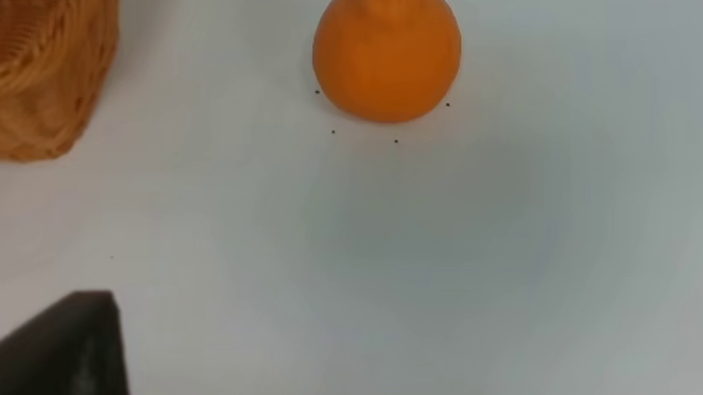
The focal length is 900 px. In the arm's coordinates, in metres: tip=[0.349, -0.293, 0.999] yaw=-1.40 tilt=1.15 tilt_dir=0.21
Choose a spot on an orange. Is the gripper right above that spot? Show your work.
Orange: at (386, 47)
Going straight down, the gripper lands: below the image
Gap right in the image ~ -0.034 m
Gap up in the image ~ 0.279 m
Image right, in the arm's axes = (cos(yaw), sin(yaw)) = (cos(-1.40), sin(-1.40)) = (0.170, -0.985)
Image up, in the arm's axes = (-sin(yaw), cos(yaw)) = (0.985, 0.170)
Move = gap right * image right + gap up * image up = -0.034 * (0.170, -0.985) + 0.279 * (0.985, 0.170) = (0.269, 0.081) m
Target = tip + move = (0.349, -0.293) + (0.269, 0.081) = (0.618, -0.212) m
Distance to move = sqrt(0.269**2 + 0.081**2) = 0.281 m
Lined up (within 0.02 m)? 0.281 >= 0.02, so no
